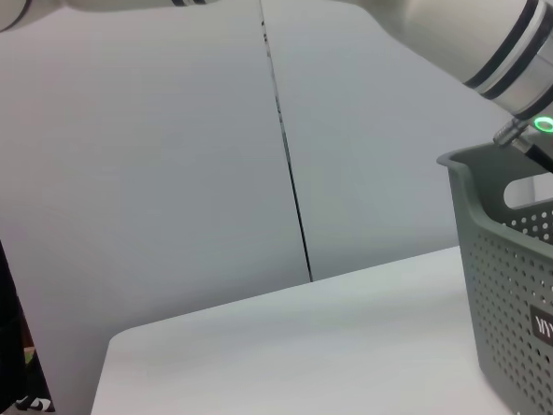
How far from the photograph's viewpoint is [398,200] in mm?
834

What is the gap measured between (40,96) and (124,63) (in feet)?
0.37

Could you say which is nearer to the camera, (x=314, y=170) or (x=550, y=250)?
(x=550, y=250)

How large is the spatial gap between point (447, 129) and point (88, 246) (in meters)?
0.53

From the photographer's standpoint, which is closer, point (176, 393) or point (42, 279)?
point (176, 393)

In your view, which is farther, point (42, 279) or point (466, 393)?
point (42, 279)

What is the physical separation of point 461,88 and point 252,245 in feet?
1.22

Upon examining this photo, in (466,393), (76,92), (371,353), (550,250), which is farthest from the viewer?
(76,92)

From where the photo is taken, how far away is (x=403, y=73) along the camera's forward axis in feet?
2.60

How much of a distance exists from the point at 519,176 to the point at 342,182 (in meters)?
0.35

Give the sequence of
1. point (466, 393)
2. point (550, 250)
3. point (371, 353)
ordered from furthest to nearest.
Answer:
point (371, 353) > point (466, 393) > point (550, 250)

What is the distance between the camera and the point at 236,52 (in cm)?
75.8

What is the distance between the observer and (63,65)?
28.52 inches

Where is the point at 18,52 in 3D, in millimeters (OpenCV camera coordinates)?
(-318, -190, 712)

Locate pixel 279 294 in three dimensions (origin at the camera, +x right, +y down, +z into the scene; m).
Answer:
(0.004, 0.119, 0.768)

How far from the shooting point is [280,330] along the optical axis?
65.8cm

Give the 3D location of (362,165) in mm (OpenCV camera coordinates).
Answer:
(125, -60, 818)

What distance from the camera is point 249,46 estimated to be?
759 millimetres

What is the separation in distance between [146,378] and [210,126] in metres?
0.34

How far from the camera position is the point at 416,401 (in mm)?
473

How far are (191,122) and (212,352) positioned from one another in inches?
12.14

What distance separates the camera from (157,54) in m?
0.74

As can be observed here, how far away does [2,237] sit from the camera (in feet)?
2.44
